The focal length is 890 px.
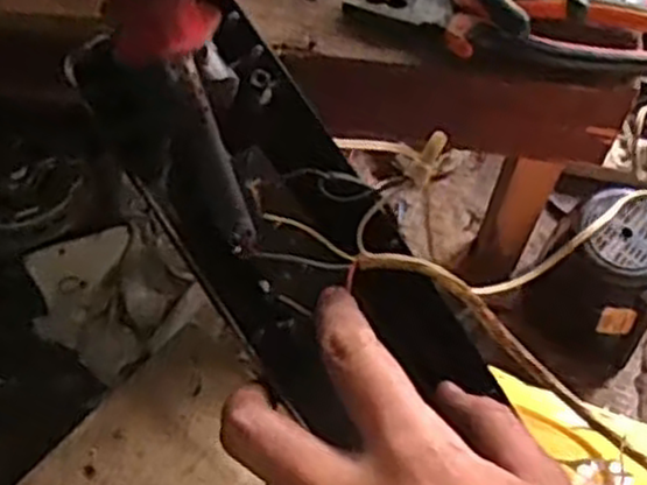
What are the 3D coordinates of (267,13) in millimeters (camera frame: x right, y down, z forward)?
(-35, -143, 555)

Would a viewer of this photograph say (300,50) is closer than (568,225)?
Yes

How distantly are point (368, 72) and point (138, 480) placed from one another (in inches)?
11.95

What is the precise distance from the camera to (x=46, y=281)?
0.779m

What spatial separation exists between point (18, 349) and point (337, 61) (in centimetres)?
40.7

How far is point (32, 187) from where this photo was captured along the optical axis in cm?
77.8

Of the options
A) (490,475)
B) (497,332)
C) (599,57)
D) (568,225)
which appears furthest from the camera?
(568,225)

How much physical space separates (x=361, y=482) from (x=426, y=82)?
345mm

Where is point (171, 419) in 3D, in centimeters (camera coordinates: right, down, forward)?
(-10.2, 11.9, 60.4)

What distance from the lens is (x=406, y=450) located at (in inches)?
10.28

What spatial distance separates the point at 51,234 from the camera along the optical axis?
0.776m

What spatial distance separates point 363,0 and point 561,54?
12.5 centimetres

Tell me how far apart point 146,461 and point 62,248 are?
0.257 meters

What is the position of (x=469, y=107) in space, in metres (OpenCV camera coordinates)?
(0.095, -0.088, 0.578)

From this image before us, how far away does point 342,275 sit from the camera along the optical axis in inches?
12.82

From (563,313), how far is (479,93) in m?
0.304

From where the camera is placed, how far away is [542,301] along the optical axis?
79.8cm

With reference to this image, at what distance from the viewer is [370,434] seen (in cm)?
27.0

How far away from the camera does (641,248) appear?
696 millimetres

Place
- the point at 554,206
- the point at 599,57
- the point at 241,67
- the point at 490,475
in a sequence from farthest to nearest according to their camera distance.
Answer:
the point at 554,206, the point at 599,57, the point at 241,67, the point at 490,475

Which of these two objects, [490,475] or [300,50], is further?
[300,50]

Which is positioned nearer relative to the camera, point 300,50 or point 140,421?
point 300,50

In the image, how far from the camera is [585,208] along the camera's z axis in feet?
2.388
